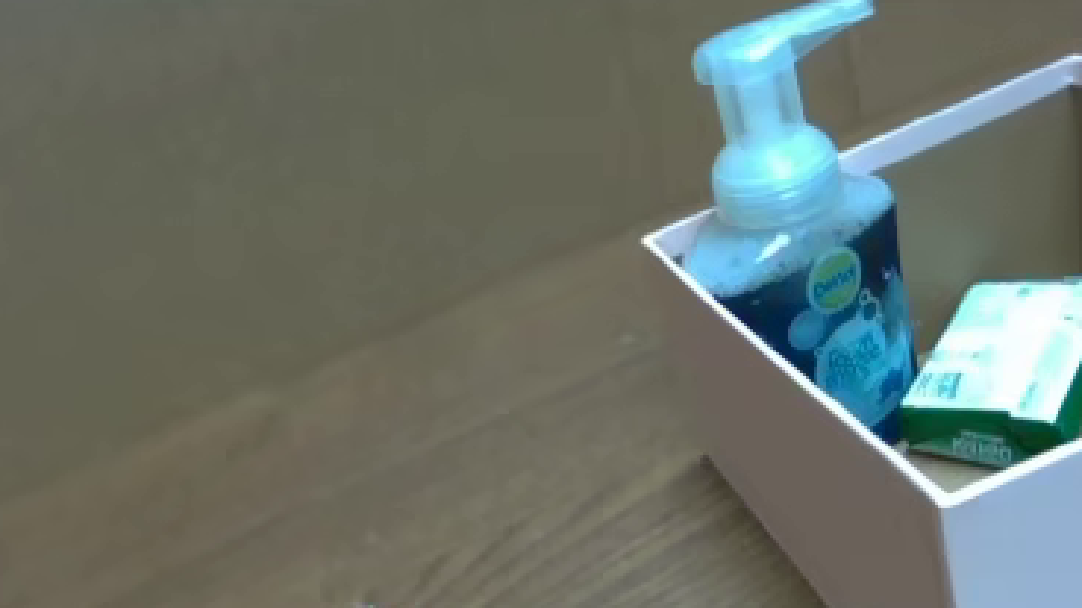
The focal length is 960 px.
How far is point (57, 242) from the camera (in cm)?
54.9
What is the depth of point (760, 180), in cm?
31.1
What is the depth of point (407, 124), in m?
0.570
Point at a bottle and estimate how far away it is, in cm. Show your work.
Position in the image: (792, 257)
Endpoints: (698, 237), (896, 213)
Size in the image = sqrt((896 - 698)^2 + (237 - 213)^2) = 199 px
Actual size ≈ 6.8 cm
Depth = focal length * actual size / size in the image = 960 * 6.8 / 199 = 32.8 cm
